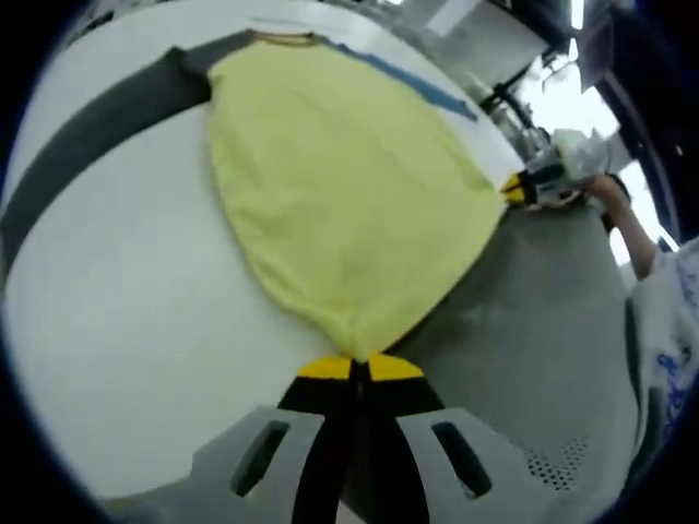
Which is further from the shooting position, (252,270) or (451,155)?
(451,155)

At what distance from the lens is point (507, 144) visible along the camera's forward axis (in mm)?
602

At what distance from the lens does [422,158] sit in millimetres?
241

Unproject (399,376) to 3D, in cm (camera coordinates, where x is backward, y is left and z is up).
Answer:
(-8.8, -1.8, -5.1)

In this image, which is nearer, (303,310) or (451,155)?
(303,310)

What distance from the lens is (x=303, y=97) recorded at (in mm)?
185

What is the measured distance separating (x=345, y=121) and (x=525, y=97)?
375.8 centimetres

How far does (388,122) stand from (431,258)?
0.171 m

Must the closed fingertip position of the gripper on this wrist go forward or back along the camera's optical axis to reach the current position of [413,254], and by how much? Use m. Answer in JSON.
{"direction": "forward", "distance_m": 0.050}

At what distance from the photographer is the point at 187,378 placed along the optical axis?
3.09 inches

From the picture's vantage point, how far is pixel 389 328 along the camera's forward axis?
0.453 feet

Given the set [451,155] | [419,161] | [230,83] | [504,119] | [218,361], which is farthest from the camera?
[504,119]

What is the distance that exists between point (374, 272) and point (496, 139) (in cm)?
65.9

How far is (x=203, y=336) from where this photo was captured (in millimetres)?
91

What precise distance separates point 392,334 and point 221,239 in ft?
0.379

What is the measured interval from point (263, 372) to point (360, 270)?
84mm

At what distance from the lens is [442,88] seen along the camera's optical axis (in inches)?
19.09

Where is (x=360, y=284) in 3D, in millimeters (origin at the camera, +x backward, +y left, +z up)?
(-141, -2, -17)

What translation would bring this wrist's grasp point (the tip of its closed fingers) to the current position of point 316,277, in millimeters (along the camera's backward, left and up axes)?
(-6, 21, 38)

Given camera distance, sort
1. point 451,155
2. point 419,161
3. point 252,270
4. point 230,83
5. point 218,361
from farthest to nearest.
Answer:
1. point 451,155
2. point 419,161
3. point 230,83
4. point 252,270
5. point 218,361

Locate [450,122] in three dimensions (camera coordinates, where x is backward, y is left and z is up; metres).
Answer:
(-0.364, -0.176, 0.253)

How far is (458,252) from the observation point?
0.203m

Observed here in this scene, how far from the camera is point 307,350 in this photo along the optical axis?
0.114 metres

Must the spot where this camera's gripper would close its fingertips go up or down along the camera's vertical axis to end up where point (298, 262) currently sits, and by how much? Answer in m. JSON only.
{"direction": "up", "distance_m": 0.047}

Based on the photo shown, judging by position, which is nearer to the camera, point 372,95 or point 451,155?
point 372,95

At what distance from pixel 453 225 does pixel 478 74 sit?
5.017m

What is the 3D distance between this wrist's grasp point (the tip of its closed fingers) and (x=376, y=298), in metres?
0.033
